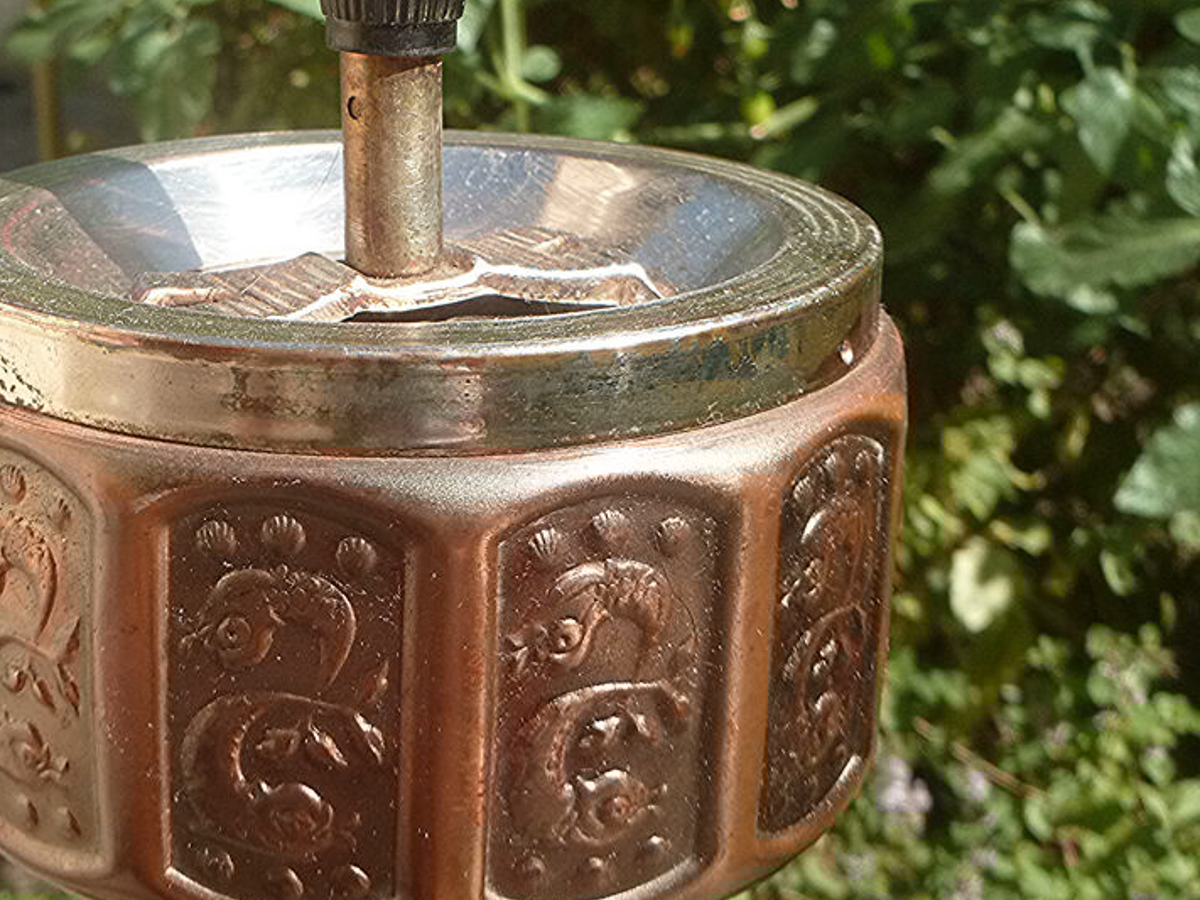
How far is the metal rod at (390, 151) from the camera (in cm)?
25.6
